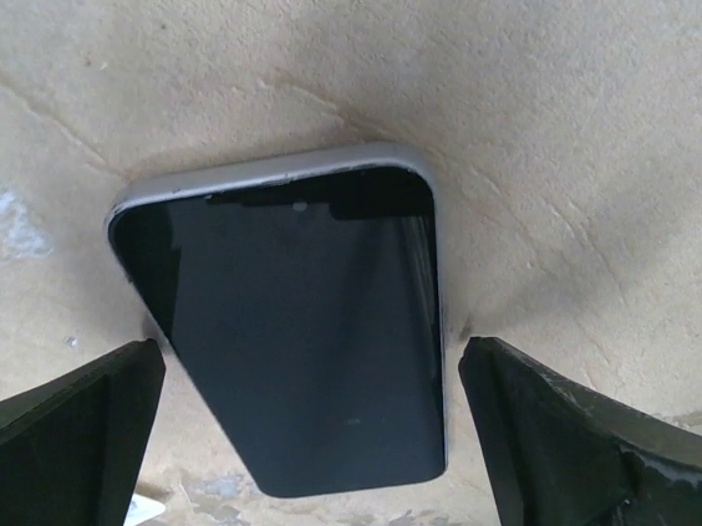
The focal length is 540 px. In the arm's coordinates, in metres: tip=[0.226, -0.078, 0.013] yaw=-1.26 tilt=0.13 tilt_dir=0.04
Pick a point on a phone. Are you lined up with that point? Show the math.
Phone: at (275, 250)
Going straight down, the gripper lands at: (316, 351)
Gap right in the image: about -0.007 m
Gap up in the image: about 0.040 m
Image right, in the arm's axes = (cos(yaw), sin(yaw)) = (cos(-1.26), sin(-1.26)) = (0.306, -0.952)
Image up, in the arm's axes = (-sin(yaw), cos(yaw)) = (0.952, 0.306)
Move = gap right * image right + gap up * image up = -0.007 * (0.306, -0.952) + 0.040 * (0.952, 0.306) = (0.036, 0.019) m
Target = tip + move = (0.226, -0.078) + (0.036, 0.019) = (0.262, -0.059) m
Distance to move = sqrt(0.036^2 + 0.019^2) = 0.041 m
Lined up (within 0.02 m)? 0.041 >= 0.02, so no
